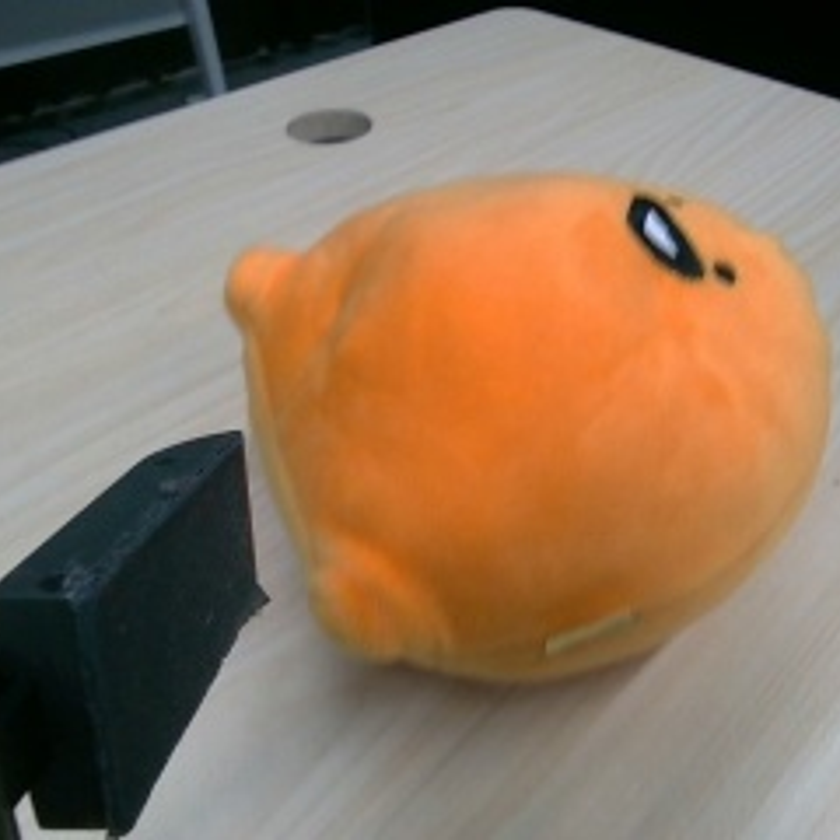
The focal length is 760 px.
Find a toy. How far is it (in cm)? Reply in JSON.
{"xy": [530, 421], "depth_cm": 14.1}
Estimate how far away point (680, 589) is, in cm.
15.3
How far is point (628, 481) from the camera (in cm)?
14.3
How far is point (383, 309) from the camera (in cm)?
15.0
